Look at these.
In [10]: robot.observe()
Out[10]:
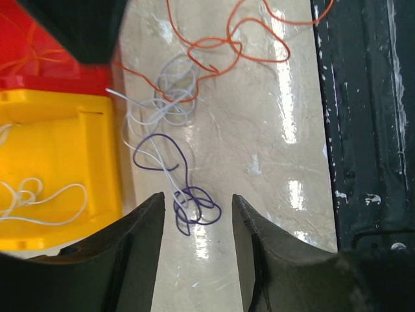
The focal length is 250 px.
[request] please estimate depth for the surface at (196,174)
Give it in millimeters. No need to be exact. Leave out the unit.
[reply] 254
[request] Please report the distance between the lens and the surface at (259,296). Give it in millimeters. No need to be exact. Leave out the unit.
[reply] 71
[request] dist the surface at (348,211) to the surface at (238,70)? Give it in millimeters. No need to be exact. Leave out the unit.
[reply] 171
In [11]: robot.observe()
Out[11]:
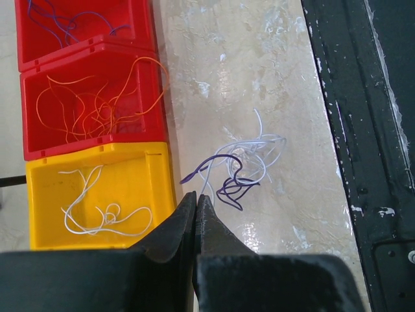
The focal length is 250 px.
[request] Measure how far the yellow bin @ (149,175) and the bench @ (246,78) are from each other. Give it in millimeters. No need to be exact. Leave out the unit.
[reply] 173
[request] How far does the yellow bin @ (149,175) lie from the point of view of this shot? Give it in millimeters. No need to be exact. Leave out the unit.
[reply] 307
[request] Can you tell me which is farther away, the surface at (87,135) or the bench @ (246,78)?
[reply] surface at (87,135)
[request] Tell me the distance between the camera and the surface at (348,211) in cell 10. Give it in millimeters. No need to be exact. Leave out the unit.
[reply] 236
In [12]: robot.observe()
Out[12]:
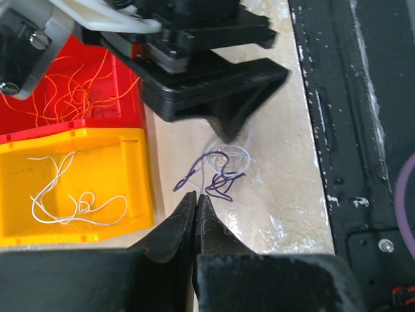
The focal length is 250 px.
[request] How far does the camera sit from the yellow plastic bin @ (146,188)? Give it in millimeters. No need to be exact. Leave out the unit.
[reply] 302
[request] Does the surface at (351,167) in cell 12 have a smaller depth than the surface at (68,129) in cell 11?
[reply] yes
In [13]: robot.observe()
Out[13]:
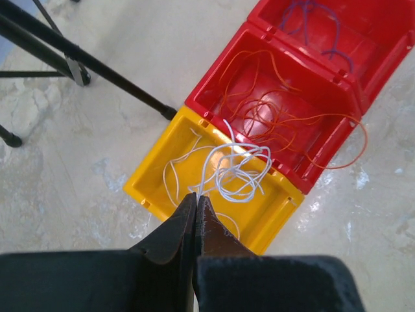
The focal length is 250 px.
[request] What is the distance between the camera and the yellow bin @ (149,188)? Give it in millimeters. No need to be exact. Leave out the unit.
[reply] 314
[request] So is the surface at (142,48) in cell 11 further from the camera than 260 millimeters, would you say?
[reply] yes
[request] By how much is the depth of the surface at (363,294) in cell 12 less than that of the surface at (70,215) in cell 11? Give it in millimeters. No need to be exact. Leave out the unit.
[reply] 97
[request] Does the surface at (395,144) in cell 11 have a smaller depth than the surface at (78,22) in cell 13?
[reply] yes
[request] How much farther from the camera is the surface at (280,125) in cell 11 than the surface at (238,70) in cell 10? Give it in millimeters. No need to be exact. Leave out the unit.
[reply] 61
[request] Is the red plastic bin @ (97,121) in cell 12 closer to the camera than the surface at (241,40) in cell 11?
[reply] yes
